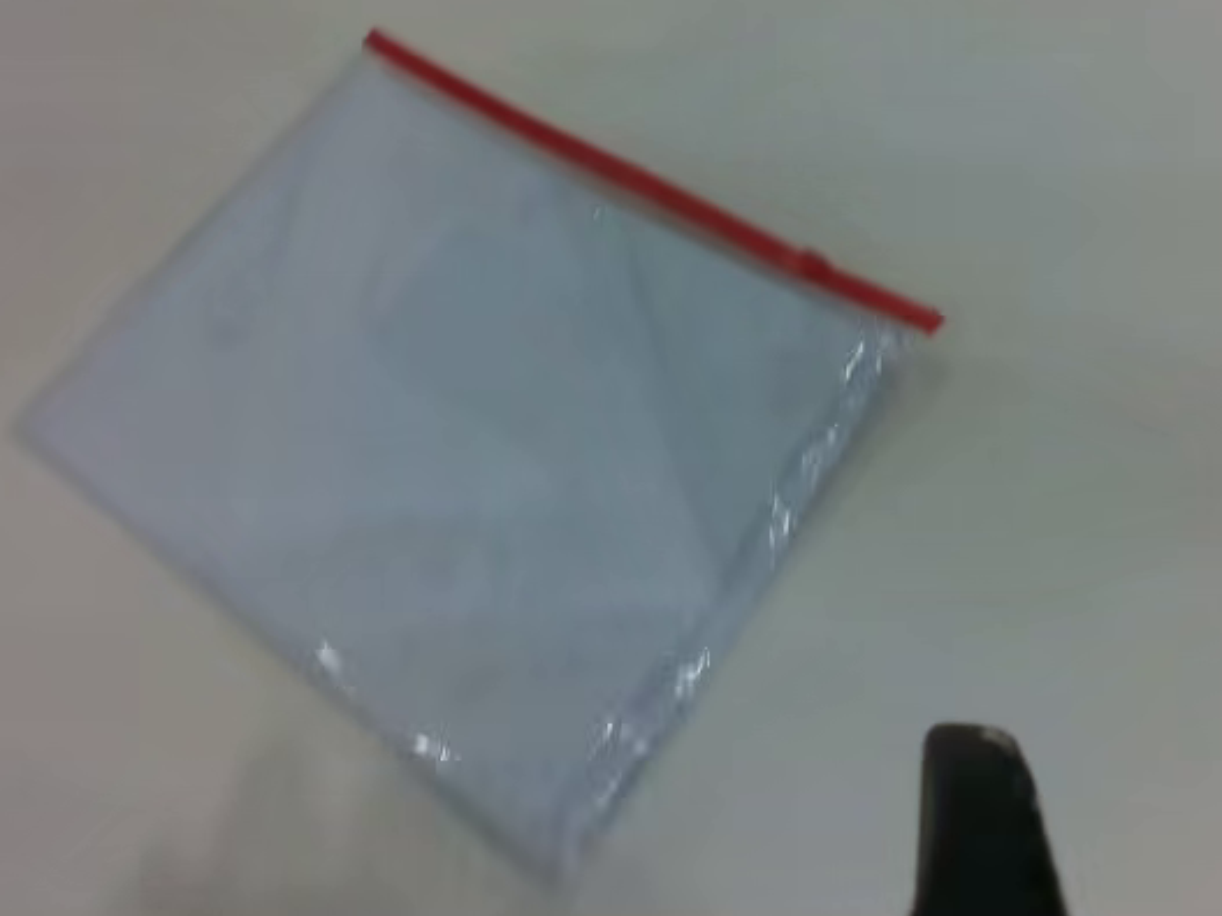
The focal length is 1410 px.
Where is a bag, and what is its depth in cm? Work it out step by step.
Position in the image: (478, 427)
Opposite edges: (285, 655), (682, 188)
Size in pixels = √((682 − 285)² + (655 − 188)²) = 613 px
Physical size ≈ 23.6 cm
Depth = focal length × physical size / size in pixels = 1410 × 23.6 / 613 = 54.3 cm
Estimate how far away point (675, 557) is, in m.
0.508
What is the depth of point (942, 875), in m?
0.094
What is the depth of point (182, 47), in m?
0.672
